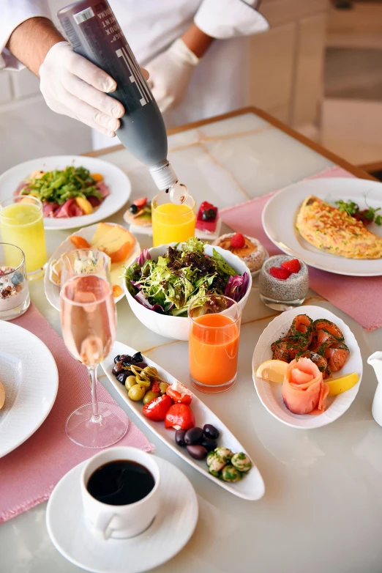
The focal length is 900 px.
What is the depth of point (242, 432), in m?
0.99
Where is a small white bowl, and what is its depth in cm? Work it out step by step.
Pixel: (181, 322)
Edges: (143, 323), (239, 259)
Span in pixels = √((239 - 143)² + (323 - 259)²) = 115 px
Actual span ≈ 14.1 cm
Depth = focal length × actual span / span in pixels = 900 × 14.1 / 115 = 110.3 cm
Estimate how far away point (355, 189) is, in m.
1.42
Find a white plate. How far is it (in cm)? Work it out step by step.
Pixel: (202, 418)
Edges: (108, 357), (262, 496)
Span in pixels = √((262 - 108)² + (496 - 357)²) = 207 px
Actual span ≈ 22.2 cm
Depth = focal length × actual span / span in pixels = 900 × 22.2 / 207 = 96.5 cm
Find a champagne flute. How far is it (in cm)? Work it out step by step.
Pixel: (91, 352)
Edges: (85, 275), (98, 447)
Span in pixels = √((98 - 85)² + (447 - 275)²) = 172 px
Actual span ≈ 17.4 cm
Depth = focal length × actual span / span in pixels = 900 × 17.4 / 172 = 91.0 cm
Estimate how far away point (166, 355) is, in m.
1.10
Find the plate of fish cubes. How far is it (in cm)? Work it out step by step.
Pixel: (306, 367)
Edges: (304, 429), (309, 305)
Span in pixels = √((309 - 304)² + (429 - 305)²) = 124 px
Actual span ≈ 14.1 cm
Depth = focal length × actual span / span in pixels = 900 × 14.1 / 124 = 102.3 cm
